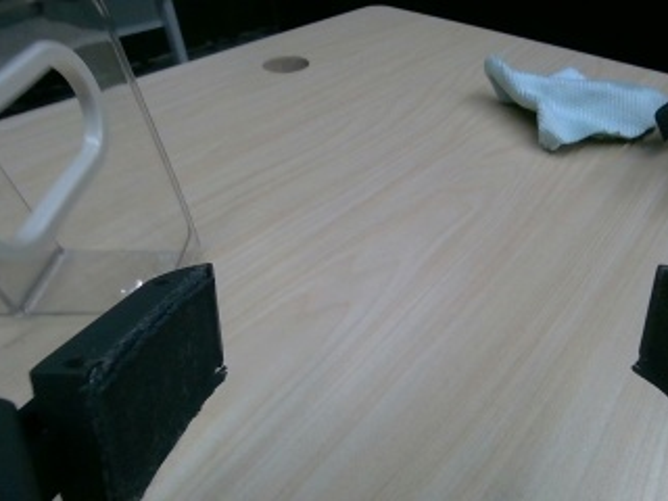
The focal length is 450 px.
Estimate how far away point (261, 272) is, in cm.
25.6
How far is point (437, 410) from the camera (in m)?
0.196
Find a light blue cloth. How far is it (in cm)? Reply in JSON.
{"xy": [585, 109], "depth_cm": 38.5}
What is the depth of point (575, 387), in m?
0.205
